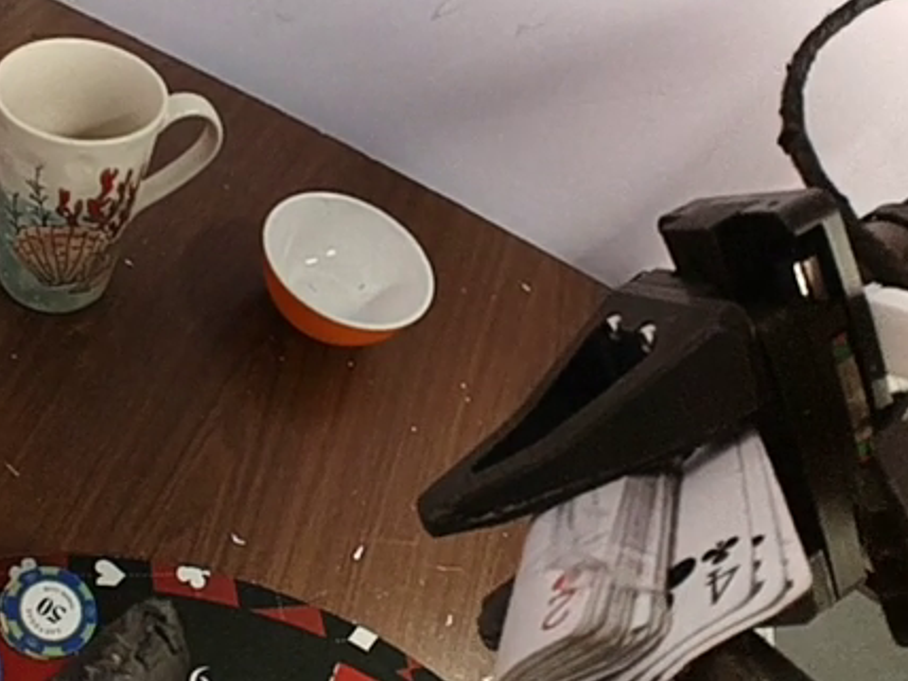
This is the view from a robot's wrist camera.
To slip past the white mug without contact, should the gripper travel along the left or right part of the frame? Answer: Right.
In the camera's view, shifting the gripper which way, right or left, would widen the sideways gap to the white mug? Answer: Right.
